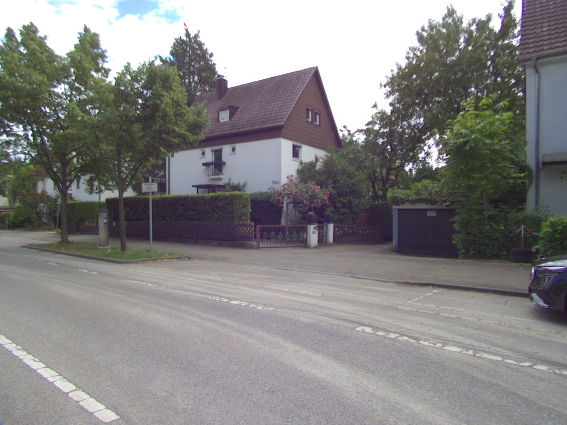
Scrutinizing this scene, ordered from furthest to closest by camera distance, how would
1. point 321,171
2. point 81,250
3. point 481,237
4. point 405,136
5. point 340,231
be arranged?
point 405,136, point 321,171, point 340,231, point 81,250, point 481,237

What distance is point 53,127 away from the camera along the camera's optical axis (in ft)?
54.6

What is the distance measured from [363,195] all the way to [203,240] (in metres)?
10.2

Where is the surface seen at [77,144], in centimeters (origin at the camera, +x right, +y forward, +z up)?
(-934, 1661, 298)

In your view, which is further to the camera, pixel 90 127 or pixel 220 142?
pixel 220 142

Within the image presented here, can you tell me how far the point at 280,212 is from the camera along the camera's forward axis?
20.9 metres

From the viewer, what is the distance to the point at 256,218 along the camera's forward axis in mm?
20281

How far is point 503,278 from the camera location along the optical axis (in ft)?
27.0

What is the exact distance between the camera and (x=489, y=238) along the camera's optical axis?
12.3 metres

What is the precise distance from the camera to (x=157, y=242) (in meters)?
18.3

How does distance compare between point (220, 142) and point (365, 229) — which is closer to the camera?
point (220, 142)

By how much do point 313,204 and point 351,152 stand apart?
9901 millimetres

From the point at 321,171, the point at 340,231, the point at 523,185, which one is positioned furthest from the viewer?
the point at 321,171

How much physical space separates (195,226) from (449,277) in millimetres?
11894

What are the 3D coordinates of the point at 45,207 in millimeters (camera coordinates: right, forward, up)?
(-21292, 32661, 460)

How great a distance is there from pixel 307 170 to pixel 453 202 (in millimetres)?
8349

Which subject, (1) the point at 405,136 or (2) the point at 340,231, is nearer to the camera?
(2) the point at 340,231

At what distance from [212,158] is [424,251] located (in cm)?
1464

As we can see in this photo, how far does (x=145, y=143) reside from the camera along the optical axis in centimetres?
1365

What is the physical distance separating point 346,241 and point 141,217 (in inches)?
444

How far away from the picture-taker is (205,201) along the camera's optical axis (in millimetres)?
16927

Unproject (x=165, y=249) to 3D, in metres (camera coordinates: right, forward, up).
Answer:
(-5.05, 15.93, -1.52)

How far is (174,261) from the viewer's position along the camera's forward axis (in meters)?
12.6
